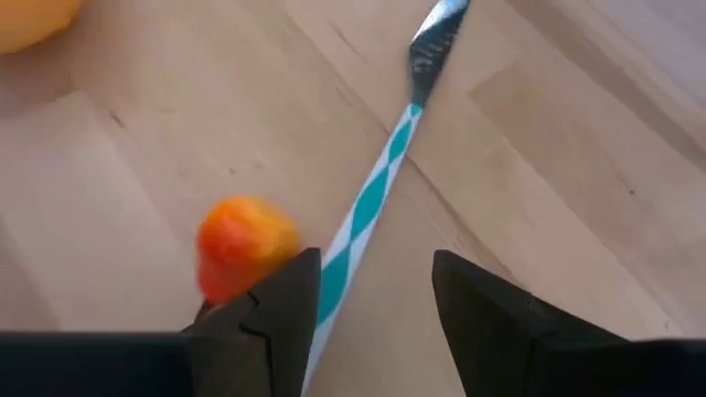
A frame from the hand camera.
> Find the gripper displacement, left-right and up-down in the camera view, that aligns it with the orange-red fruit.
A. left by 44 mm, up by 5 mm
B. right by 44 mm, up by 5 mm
A
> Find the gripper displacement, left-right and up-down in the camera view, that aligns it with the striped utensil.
left by 3 mm, up by 5 mm
